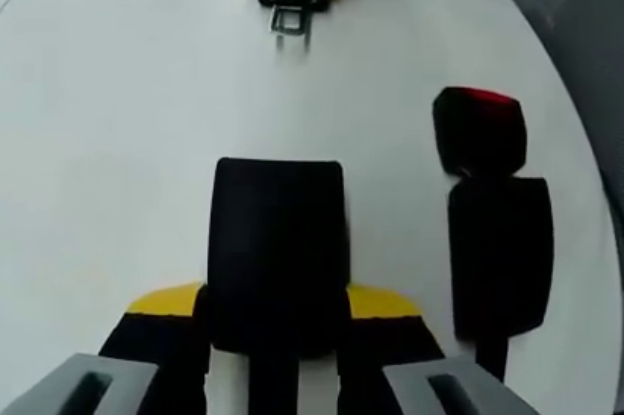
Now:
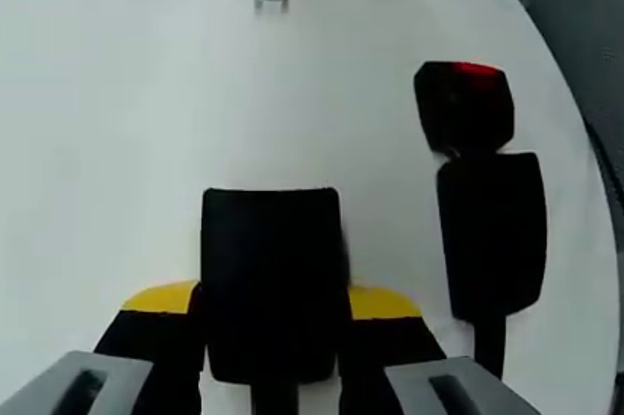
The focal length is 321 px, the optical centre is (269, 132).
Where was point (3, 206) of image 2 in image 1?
[16, 189]
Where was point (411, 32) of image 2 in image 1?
[430, 60]
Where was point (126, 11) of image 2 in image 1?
[159, 19]
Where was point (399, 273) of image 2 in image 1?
[405, 289]
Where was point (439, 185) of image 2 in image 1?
[451, 204]
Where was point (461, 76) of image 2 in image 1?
[475, 101]
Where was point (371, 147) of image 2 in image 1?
[386, 165]
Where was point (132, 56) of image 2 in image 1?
[161, 61]
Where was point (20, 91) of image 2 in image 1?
[47, 83]
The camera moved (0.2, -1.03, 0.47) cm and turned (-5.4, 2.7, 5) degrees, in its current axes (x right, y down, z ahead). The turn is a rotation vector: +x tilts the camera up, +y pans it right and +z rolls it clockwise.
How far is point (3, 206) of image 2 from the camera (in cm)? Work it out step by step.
In image 1: (16, 189)
Lens distortion: too large to triangulate
Estimated depth ≈ 13.9 cm
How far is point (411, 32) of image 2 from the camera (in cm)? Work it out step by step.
In image 1: (430, 60)
Lens distortion: too large to triangulate
Estimated depth ≈ 18.7 cm
